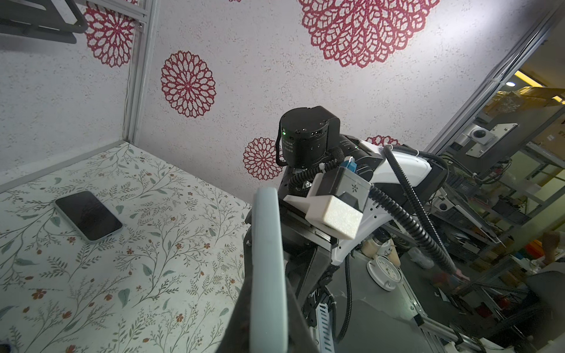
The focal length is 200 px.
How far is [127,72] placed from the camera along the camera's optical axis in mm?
695

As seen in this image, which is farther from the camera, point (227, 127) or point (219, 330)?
point (227, 127)

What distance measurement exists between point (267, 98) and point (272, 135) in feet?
0.417

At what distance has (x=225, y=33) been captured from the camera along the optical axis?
0.644m

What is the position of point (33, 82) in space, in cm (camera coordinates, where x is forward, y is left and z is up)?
(45.2, 53.3, 20.0)

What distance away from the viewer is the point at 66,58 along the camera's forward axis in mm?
494

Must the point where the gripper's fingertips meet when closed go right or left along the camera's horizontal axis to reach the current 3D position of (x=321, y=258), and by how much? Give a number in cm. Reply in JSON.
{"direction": "right", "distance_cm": 5.8}

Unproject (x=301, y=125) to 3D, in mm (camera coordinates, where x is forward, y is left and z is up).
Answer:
(232, -42, 55)

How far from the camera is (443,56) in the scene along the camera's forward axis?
0.590 metres

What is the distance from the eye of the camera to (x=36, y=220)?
423mm

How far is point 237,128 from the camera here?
30.06 inches

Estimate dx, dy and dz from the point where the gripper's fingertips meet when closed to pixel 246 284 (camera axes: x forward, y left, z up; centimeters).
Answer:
(-0.8, 0.8, 0.6)

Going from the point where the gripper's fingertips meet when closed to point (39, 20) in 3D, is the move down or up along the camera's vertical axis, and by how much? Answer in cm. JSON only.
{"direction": "up", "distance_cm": 29.8}

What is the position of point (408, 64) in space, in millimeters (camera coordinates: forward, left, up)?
(610, -442, 319)

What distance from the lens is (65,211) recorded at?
17.92 inches

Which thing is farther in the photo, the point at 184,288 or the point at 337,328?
the point at 337,328

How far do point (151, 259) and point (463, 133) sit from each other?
981 millimetres

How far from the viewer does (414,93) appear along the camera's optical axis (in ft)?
2.095

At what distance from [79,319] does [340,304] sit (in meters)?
0.635

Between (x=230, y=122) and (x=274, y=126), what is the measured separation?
0.169 m

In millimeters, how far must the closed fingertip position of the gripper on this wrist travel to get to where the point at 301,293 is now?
118

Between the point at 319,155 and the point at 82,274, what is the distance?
19.38 inches

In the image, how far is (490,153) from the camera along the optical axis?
1.883 feet

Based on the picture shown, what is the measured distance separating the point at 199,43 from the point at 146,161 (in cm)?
43.0

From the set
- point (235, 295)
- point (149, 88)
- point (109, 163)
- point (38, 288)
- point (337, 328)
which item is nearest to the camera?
point (38, 288)

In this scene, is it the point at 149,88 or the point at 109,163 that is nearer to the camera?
the point at 109,163

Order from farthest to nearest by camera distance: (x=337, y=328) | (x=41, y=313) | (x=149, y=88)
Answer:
(x=149, y=88) → (x=337, y=328) → (x=41, y=313)
